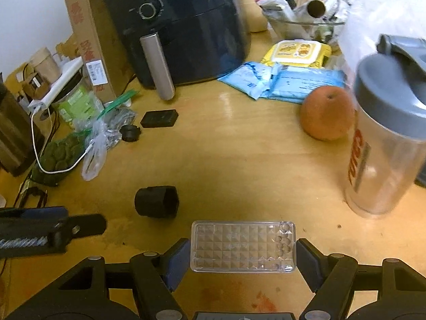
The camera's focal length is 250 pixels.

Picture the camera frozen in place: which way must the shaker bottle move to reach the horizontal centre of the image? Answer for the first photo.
left
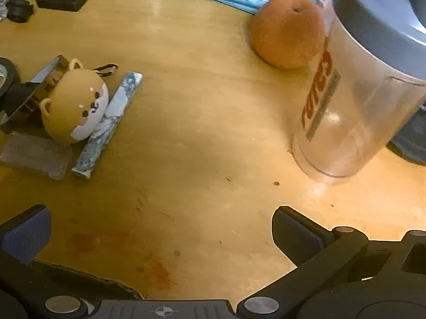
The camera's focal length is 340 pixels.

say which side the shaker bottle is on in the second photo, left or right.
right
